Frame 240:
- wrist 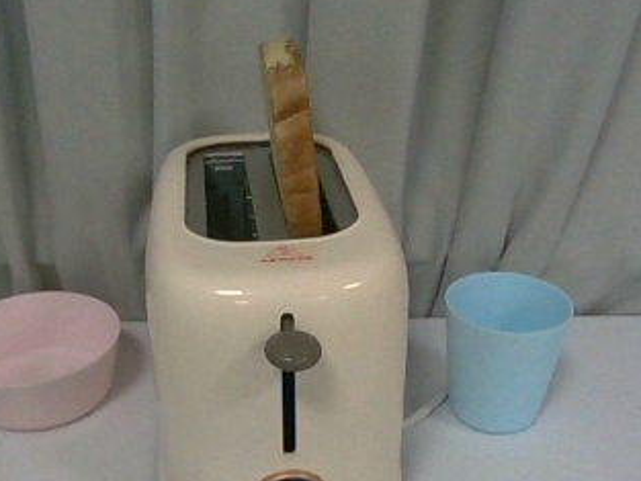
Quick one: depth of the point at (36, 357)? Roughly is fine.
57 centimetres
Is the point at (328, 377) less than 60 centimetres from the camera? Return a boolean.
true
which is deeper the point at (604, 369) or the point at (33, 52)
the point at (604, 369)
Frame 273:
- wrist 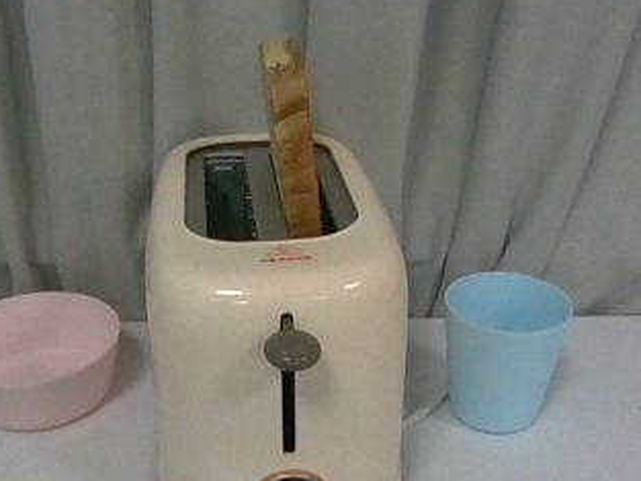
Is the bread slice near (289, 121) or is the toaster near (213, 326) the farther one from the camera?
the bread slice
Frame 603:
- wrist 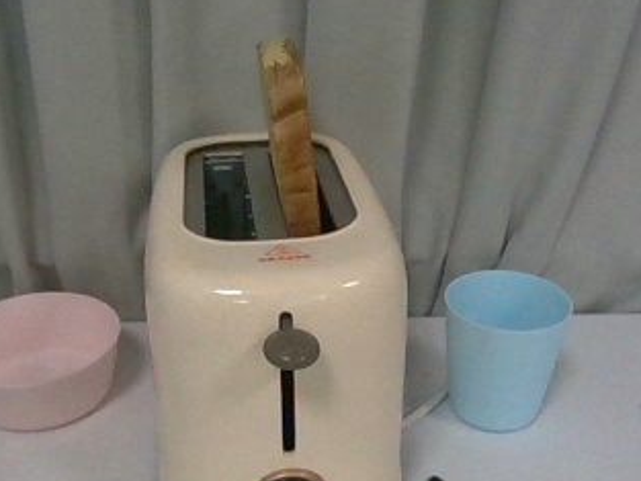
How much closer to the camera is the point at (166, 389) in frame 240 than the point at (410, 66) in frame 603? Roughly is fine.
13 centimetres
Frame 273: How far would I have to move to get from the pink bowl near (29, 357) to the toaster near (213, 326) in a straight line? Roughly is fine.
26 centimetres
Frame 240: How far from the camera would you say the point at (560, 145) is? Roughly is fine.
56 centimetres
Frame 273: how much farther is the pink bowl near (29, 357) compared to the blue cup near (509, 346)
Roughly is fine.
9 centimetres
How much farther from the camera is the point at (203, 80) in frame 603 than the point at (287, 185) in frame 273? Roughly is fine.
10 centimetres
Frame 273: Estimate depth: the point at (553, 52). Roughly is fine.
53 centimetres
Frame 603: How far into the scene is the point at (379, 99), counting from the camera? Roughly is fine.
52 centimetres
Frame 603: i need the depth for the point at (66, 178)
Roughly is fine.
54 centimetres
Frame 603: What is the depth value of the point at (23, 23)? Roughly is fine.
50 centimetres
